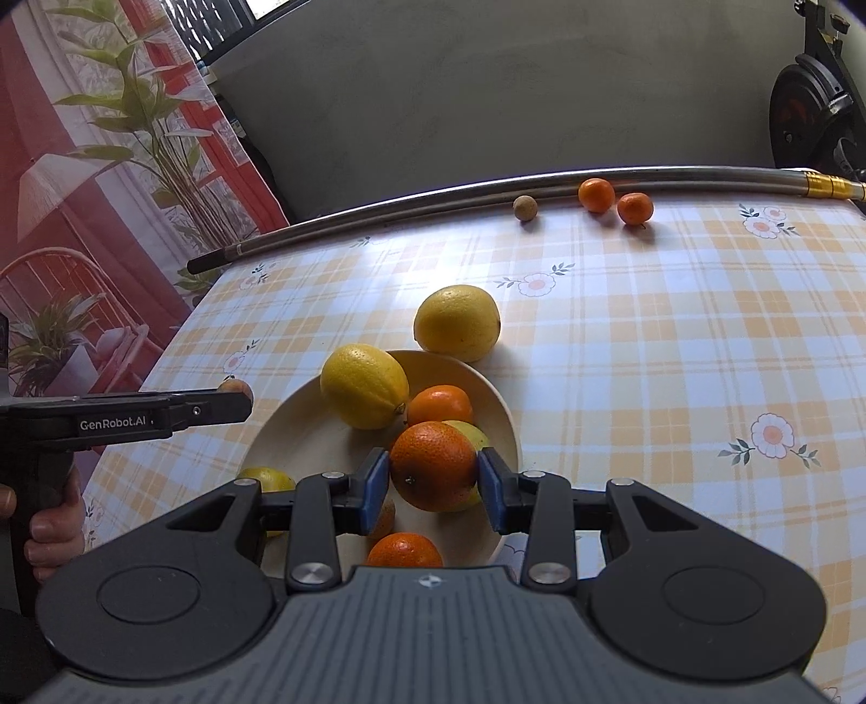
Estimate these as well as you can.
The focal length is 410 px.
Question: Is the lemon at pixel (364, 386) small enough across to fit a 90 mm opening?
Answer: yes

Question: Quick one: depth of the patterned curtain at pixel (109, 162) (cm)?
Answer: I'd estimate 60.0 cm.

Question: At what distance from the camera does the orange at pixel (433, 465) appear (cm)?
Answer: That's 13.2 cm.

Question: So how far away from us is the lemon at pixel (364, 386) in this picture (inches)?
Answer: Looks like 9.6 in.

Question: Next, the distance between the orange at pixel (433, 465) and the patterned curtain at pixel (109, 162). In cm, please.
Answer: Roughly 96.9 cm.

